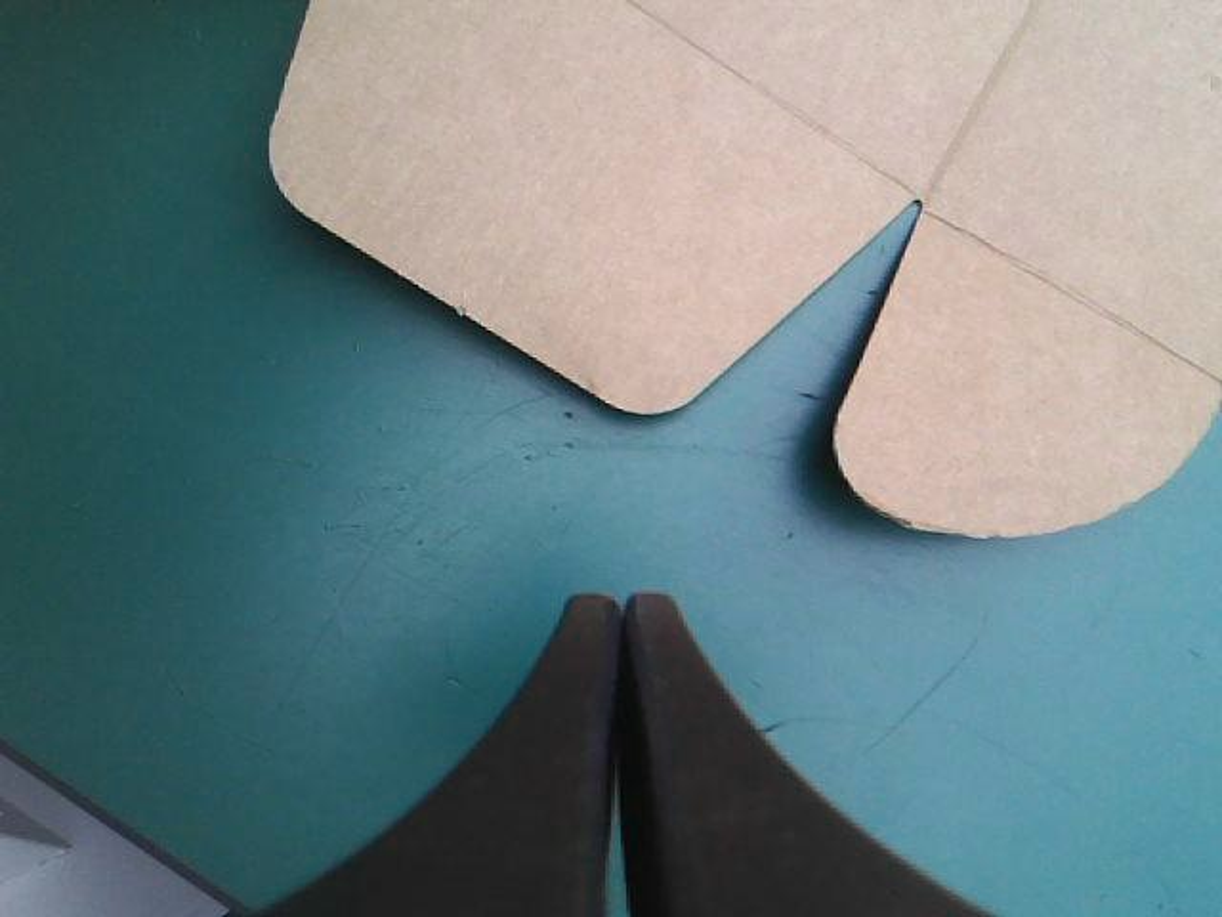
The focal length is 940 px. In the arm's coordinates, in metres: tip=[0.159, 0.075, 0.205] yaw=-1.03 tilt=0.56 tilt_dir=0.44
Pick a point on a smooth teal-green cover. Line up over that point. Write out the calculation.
Smooth teal-green cover: at (308, 514)
Where the gripper would land: (580, 628)
Gap right in the picture ≈ -0.072 m
Gap up in the picture ≈ 0.028 m
Picture right, in the arm's axes = (cos(yaw), sin(yaw)) = (cos(-1.03), sin(-1.03)) = (0.515, -0.857)
Picture up, in the arm's axes = (-sin(yaw), cos(yaw)) = (0.857, 0.515)
Move = gap right × picture right + gap up × picture up = -0.072 × (0.515, -0.857) + 0.028 × (0.857, 0.515) = (-0.013, 0.076) m
New position = tip + move = (0.159, 0.075) + (-0.013, 0.076) = (0.146, 0.151) m
Distance to move = √((-0.013)² + 0.076²) = 0.077 m
Lined up before moving (within 0.02 m)? 0.077 ≥ 0.02, so no
